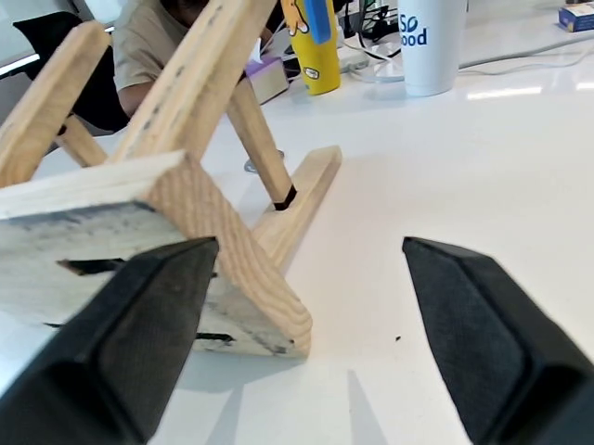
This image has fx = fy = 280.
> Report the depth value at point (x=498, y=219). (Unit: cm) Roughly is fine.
21
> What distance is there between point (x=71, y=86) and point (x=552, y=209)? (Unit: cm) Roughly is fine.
37
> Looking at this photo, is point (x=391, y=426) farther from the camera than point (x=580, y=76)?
no
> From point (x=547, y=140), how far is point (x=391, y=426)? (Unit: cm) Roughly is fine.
29
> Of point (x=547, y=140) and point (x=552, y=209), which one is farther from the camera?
point (x=547, y=140)
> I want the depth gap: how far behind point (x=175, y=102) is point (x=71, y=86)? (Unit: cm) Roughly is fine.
8
